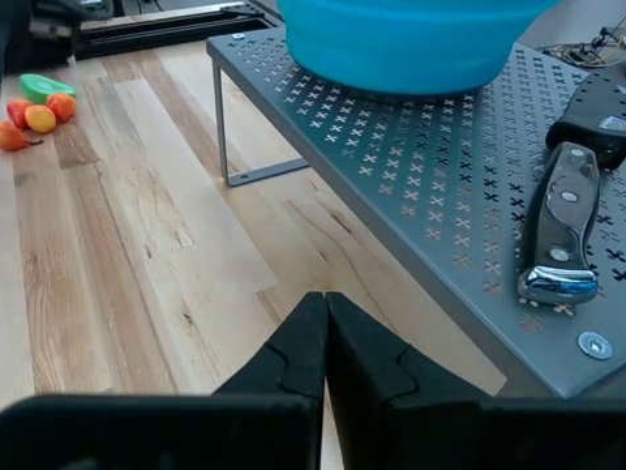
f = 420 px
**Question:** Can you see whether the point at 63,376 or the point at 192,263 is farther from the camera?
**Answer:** Of the pair the point at 63,376 and the point at 192,263, the one farther out is the point at 192,263.

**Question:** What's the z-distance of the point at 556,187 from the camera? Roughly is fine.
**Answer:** From the lens, the point at 556,187 is about 176 millimeters away.

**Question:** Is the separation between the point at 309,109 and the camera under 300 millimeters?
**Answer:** Yes

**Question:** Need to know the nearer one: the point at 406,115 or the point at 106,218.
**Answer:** Looking at the point at 406,115 and the point at 106,218, the camera sits closer to the point at 406,115.

